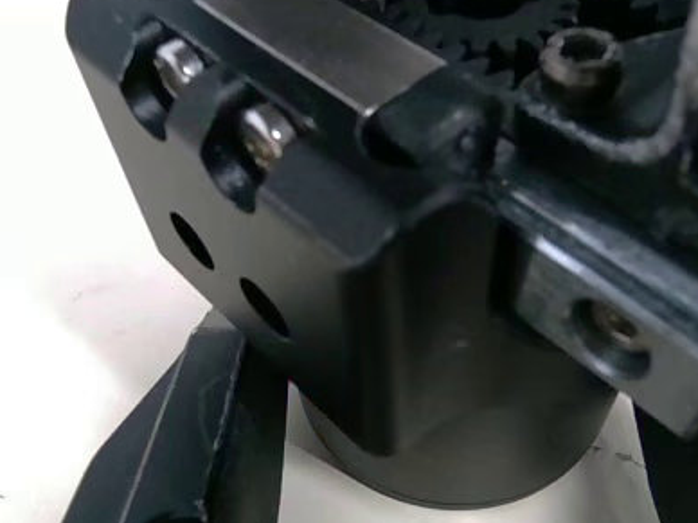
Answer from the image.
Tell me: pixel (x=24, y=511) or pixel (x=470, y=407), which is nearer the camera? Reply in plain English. Pixel (x=470, y=407) is nearer.
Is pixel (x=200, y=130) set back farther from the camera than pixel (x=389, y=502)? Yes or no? no
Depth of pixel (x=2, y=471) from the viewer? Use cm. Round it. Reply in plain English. Depth: 10 centimeters.
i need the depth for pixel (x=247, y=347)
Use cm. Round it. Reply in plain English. 7 centimeters from the camera.
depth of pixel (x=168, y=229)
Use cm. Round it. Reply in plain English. 7 centimeters or so.
